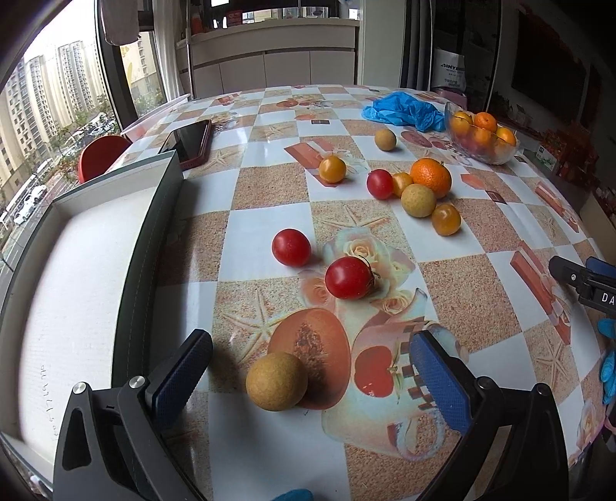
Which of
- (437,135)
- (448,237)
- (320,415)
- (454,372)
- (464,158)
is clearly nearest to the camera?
(454,372)

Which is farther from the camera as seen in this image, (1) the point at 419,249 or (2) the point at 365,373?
(1) the point at 419,249

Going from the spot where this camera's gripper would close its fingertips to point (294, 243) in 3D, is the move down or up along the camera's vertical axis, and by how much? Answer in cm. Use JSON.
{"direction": "up", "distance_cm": 4.6}

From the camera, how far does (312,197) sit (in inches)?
7.23

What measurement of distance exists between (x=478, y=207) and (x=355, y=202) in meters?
0.123

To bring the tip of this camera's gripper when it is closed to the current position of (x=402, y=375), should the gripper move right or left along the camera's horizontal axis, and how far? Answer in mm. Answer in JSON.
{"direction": "right", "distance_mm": 45}

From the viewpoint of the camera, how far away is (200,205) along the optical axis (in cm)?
18.5

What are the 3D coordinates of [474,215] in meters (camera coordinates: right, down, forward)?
(0.147, -0.043, 0.173)

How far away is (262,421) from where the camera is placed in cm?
9.1

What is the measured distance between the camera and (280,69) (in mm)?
1117

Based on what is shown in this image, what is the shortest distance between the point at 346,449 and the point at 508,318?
127 millimetres

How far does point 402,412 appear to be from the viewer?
0.297 ft

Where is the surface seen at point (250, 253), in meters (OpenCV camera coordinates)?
(-0.039, -0.007, 0.151)

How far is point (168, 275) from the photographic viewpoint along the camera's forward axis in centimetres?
14.1

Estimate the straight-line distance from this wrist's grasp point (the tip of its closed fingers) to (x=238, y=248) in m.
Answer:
0.069

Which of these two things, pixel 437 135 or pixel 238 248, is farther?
pixel 437 135

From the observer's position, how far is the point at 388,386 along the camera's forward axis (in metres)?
0.100

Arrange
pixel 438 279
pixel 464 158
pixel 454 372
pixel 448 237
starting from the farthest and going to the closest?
pixel 464 158
pixel 448 237
pixel 438 279
pixel 454 372

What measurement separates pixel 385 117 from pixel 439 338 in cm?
31.4

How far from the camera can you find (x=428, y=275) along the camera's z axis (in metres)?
0.137

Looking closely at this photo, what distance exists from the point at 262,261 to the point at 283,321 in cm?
4.3

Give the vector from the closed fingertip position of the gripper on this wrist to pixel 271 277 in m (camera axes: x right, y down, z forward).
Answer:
(-0.023, -0.026, 0.009)

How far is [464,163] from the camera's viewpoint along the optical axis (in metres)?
0.233

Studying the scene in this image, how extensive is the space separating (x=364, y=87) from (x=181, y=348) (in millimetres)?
645

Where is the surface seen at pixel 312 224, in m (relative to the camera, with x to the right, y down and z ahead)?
(0.001, -0.027, 0.165)

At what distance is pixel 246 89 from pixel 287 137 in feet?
4.637

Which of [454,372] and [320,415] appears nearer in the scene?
[454,372]
